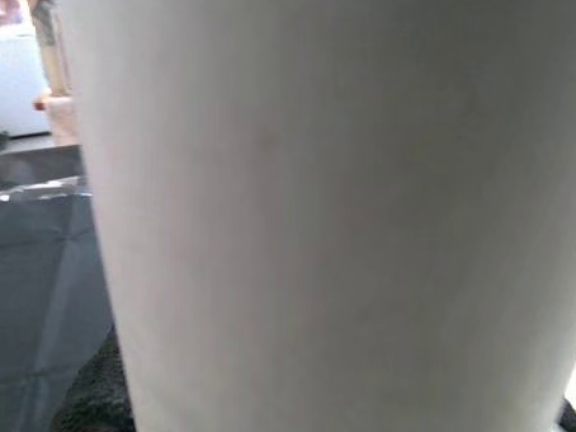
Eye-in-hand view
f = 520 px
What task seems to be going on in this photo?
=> The camera is very close to a large object, perhaps to handle it, but the exact task isn't clear.
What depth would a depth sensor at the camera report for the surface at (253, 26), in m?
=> 0.039 m.
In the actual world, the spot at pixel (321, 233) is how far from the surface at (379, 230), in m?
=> 0.005 m.
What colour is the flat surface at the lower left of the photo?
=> It is dark grey.
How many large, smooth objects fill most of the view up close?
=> One
